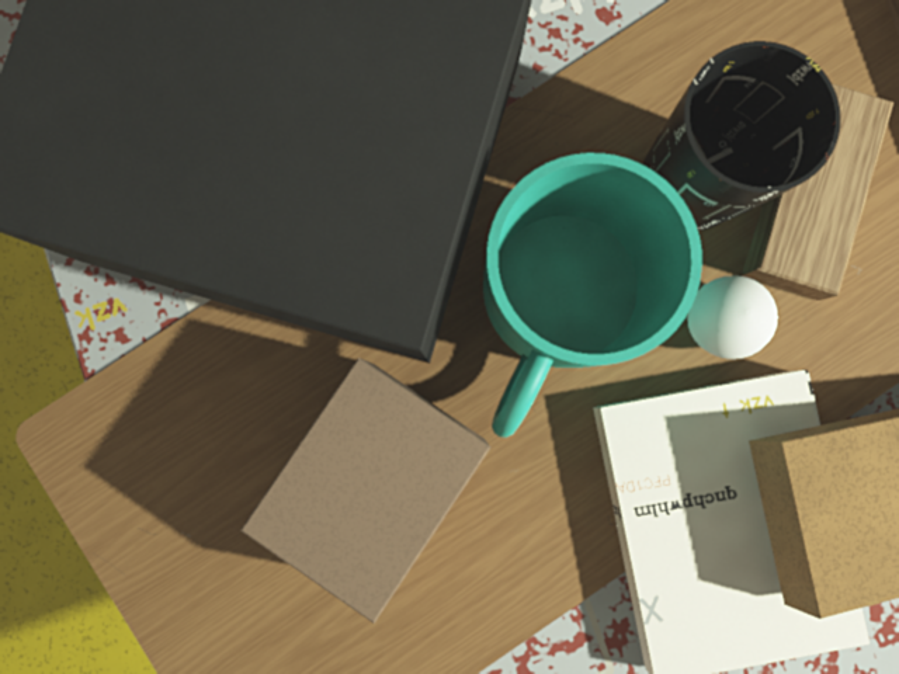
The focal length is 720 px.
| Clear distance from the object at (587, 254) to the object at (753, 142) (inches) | 0.5 inches |
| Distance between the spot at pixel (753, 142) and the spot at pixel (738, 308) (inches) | 3.4 inches |
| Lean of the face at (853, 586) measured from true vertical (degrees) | 80° |
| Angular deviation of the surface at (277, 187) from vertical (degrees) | 90° |
